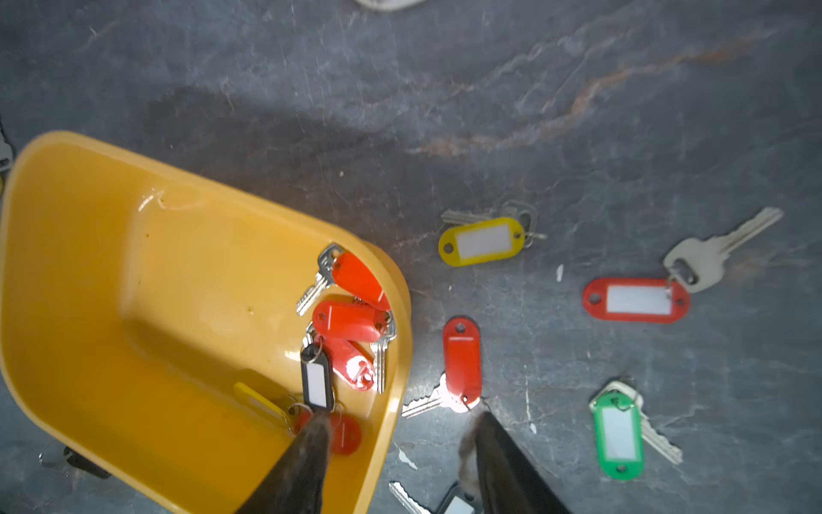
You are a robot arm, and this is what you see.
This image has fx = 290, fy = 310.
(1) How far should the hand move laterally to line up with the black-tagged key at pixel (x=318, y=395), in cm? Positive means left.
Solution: +5.9
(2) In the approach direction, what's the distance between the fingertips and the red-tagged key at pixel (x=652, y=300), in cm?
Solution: 6.6
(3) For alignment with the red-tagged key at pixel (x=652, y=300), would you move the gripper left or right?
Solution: right
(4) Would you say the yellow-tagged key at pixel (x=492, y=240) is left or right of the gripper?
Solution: right
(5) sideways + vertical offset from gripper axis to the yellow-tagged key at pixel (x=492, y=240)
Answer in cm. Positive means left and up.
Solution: (-5.0, +2.1)
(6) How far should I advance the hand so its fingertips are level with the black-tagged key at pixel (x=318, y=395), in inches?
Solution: 2.8
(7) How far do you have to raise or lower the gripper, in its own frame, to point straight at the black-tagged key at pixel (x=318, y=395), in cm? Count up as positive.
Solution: -7.8
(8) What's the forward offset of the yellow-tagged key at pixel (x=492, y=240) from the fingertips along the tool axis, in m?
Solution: 0.091
